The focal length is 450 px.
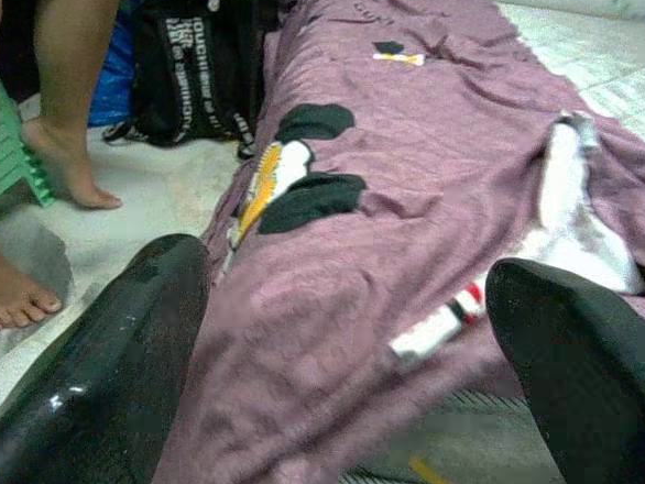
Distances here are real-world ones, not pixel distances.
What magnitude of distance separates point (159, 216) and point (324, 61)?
0.54 meters

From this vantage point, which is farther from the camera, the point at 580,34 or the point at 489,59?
the point at 580,34

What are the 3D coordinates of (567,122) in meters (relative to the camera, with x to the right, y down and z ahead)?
(0.174, -0.085, 0.317)

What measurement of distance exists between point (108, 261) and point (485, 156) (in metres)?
0.74

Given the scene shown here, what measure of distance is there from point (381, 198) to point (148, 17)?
1.01 metres

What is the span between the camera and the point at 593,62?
0.93 meters

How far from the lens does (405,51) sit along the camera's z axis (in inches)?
29.54

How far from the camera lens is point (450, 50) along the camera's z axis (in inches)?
28.04

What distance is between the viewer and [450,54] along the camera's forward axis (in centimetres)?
71.1

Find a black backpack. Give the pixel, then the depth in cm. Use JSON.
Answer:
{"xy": [194, 67], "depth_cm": 114.8}

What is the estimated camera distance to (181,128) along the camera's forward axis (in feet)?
3.97

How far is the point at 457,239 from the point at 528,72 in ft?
1.76

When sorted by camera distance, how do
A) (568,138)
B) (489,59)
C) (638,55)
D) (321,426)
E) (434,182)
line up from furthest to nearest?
(638,55) → (489,59) → (434,182) → (568,138) → (321,426)

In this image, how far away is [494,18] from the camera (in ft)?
3.19

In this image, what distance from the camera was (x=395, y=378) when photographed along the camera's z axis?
0.24 m

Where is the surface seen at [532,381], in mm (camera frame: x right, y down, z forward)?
(40, 26, 85)

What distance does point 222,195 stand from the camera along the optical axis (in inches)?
41.92

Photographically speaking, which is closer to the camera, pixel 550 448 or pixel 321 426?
pixel 550 448
